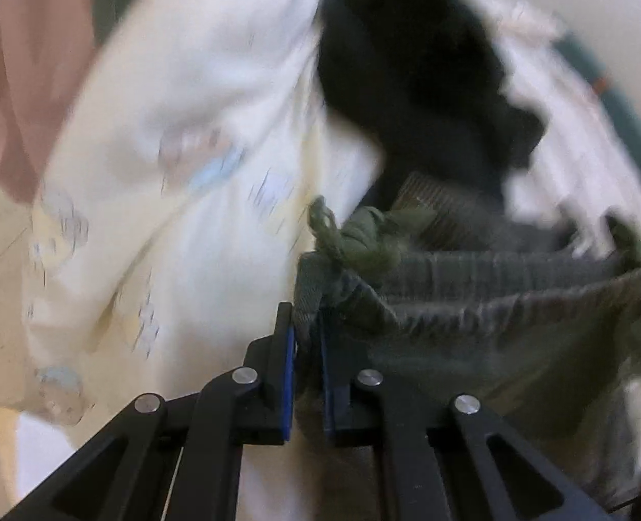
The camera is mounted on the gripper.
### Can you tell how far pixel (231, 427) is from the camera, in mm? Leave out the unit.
64

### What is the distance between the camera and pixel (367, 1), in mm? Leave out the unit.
258

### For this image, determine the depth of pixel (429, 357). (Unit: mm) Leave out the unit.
149

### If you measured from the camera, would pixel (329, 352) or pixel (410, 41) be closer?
pixel (329, 352)

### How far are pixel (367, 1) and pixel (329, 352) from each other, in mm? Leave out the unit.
355

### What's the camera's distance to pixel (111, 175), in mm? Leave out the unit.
148

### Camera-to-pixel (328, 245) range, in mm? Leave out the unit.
128

